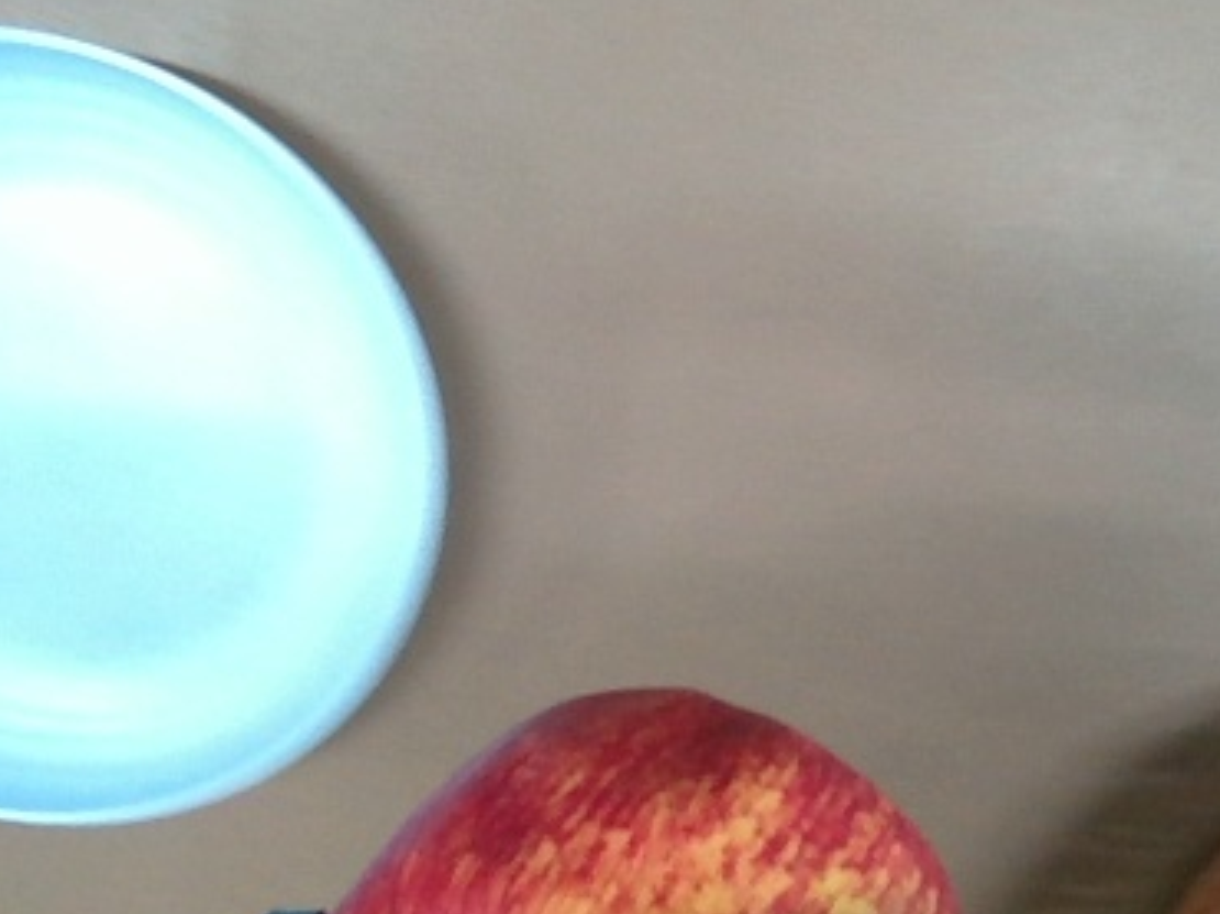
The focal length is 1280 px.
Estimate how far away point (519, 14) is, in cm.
31.9
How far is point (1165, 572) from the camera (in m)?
0.38
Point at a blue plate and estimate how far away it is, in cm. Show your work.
Position in the image: (54, 424)
Opposite edges: (49, 37), (49, 819)
Apparent size = 819 - 37 = 782 px
Real size ~ 19.8 cm
Distance from the camera = focal length * real size / apparent size = 1280 * 19.8 / 782 = 32.4 cm
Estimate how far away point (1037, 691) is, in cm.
38.6
